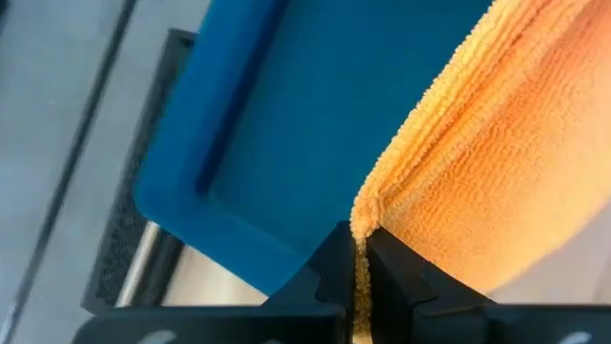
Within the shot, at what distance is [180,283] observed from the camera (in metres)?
0.29

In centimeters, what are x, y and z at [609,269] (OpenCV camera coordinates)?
(16.7, 5.4, 17.9)

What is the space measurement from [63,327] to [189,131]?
1865 mm

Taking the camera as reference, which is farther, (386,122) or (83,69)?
(83,69)

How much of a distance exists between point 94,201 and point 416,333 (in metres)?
1.80

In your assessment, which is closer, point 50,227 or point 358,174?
point 358,174

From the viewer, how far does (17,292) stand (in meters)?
1.75

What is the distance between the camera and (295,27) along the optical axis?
0.873 ft

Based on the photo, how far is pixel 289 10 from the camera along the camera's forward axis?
0.27 m

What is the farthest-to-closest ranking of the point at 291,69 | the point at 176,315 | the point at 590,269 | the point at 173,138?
the point at 291,69 > the point at 173,138 > the point at 590,269 > the point at 176,315

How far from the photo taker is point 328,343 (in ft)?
0.12

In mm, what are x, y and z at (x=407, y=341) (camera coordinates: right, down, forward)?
(18, 30, 60)

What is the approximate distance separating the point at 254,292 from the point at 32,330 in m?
2.02

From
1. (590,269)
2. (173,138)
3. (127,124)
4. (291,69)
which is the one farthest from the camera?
(127,124)

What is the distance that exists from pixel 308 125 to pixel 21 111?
84.31 inches

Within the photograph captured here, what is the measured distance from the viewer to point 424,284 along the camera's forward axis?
63 mm

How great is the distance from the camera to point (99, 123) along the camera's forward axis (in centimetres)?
158.9

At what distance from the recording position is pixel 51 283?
165.6 cm

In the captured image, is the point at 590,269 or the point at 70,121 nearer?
the point at 590,269

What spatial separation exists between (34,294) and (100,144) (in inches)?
32.12

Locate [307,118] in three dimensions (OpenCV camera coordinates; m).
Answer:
(0.002, -0.040, 0.258)

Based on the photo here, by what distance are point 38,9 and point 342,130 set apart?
222.5 centimetres

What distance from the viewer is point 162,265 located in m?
0.29
